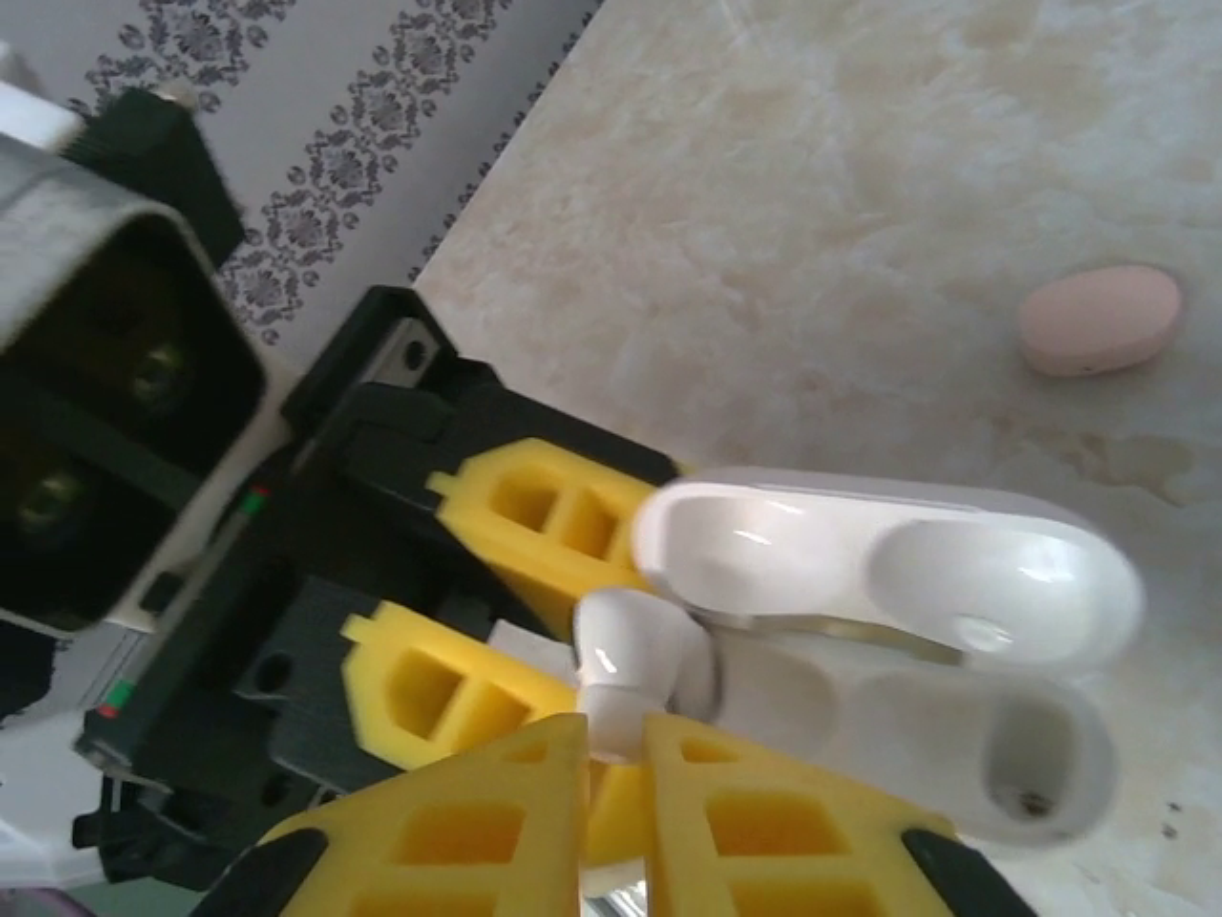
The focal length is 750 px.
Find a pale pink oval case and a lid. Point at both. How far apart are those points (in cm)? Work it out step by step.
Pale pink oval case: at (1104, 319), depth ≈ 31.1 cm
Lid: at (1016, 591), depth ≈ 8.8 cm
Gap across the image ≈ 17.6 cm
Depth gap = 31.1 − 8.8 = 22.3 cm
Straight-line distance = √(gap across the image² + depth gap²) = √(17.6² + 22.3²) = 28.4 cm
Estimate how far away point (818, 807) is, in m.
0.07
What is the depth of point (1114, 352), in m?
0.31
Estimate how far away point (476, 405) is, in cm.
12.8
